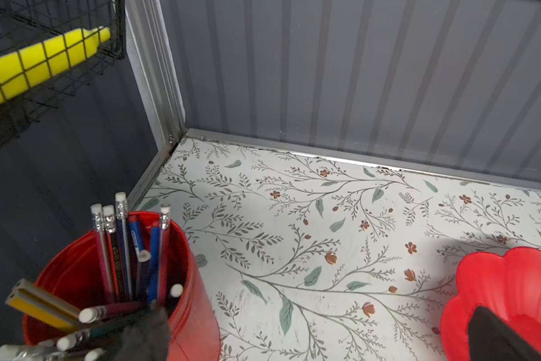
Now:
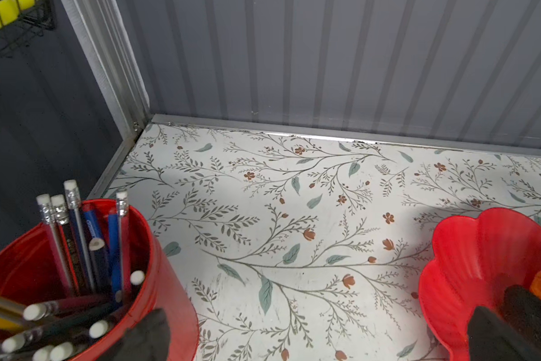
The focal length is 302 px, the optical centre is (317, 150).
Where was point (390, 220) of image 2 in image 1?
[412, 250]
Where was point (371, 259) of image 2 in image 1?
[392, 289]
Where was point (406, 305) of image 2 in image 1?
[427, 340]
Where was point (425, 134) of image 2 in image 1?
[450, 164]
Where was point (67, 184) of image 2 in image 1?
[118, 196]
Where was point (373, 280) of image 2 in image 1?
[394, 310]
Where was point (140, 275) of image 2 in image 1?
[179, 289]
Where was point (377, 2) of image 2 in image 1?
[408, 35]
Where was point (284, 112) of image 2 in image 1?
[311, 134]
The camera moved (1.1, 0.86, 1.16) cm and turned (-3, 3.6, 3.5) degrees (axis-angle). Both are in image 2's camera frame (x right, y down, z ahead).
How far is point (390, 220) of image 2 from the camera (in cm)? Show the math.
Same point in image 1: (412, 250)
Lens distortion: small, but non-square pixels can throw off triangulation
Depth ≈ 42.7 cm
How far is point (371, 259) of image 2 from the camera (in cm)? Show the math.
Same point in image 1: (392, 289)
Lens distortion: small, but non-square pixels can throw off triangulation
Depth ≈ 38.5 cm
